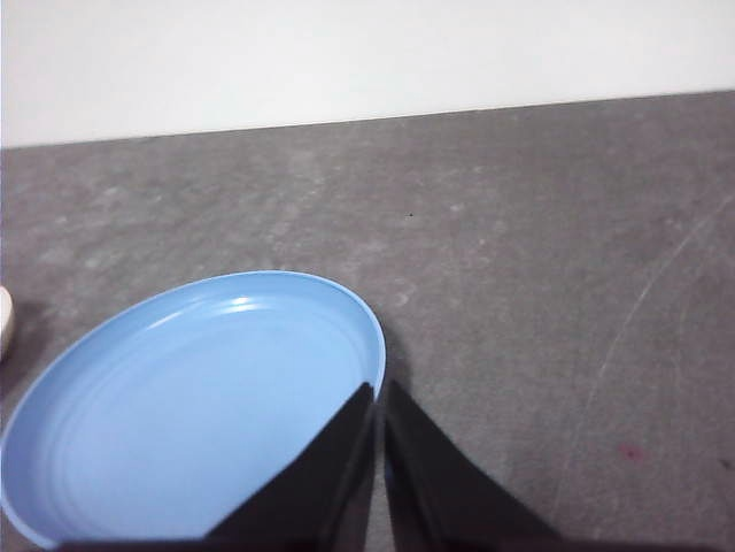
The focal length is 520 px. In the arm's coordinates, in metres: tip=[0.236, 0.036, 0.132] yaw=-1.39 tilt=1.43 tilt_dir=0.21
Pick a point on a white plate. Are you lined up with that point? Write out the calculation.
White plate: pixel (6, 322)
Where the gripper would land, going straight down: below the image
Error right in the image: about -0.272 m
Error up in the image: about 0.199 m
Image right, in the arm's axes = (cos(yaw), sin(yaw)) = (cos(-1.39), sin(-1.39)) = (0.180, -0.984)
Image up, in the arm's axes = (-sin(yaw), cos(yaw)) = (0.984, 0.180)
Move = error right * image right + error up * image up = -0.272 * (0.180, -0.984) + 0.199 * (0.984, 0.180) = (0.147, 0.303) m
Target = tip + move = (0.236, 0.036) + (0.147, 0.303) = (0.383, 0.339) m
Length of the move = sqrt(0.147^2 + 0.303^2) = 0.337 m
Lined up (within 0.02 m)? 0.337 >= 0.02, so no
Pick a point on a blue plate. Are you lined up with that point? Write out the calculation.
Blue plate: pixel (195, 403)
Where the gripper would land, going straight down: below the image
Error right in the image: about -0.128 m
Error up in the image: about 0.131 m
Image right, in the arm's axes = (cos(yaw), sin(yaw)) = (cos(-1.39), sin(-1.39)) = (0.180, -0.984)
Image up, in the arm's axes = (-sin(yaw), cos(yaw)) = (0.984, 0.180)
Move = error right * image right + error up * image up = -0.128 * (0.180, -0.984) + 0.131 * (0.984, 0.180) = (0.106, 0.150) m
Target = tip + move = (0.236, 0.036) + (0.106, 0.150) = (0.342, 0.186) m
Length of the move = sqrt(0.106^2 + 0.150^2) = 0.184 m
Lined up (within 0.02 m)? 0.184 >= 0.02, so no
